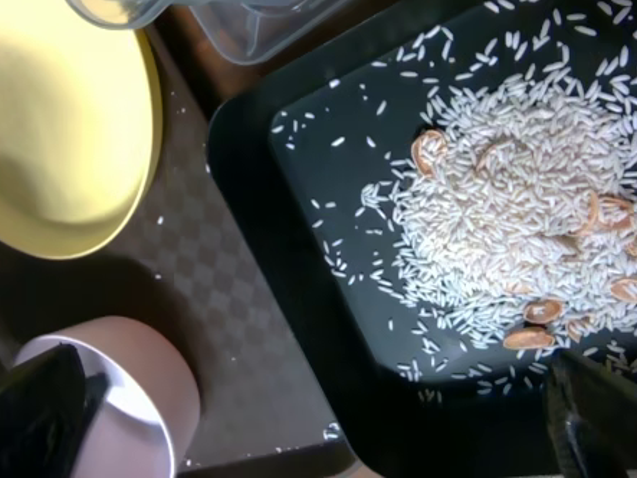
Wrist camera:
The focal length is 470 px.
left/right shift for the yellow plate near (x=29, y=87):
Left 16.2cm.
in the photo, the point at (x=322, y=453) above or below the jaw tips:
Below.
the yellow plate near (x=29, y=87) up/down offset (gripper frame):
Up 2.8cm.
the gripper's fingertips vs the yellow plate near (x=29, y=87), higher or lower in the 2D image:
Lower.
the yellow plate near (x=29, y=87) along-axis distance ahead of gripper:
20.1cm.
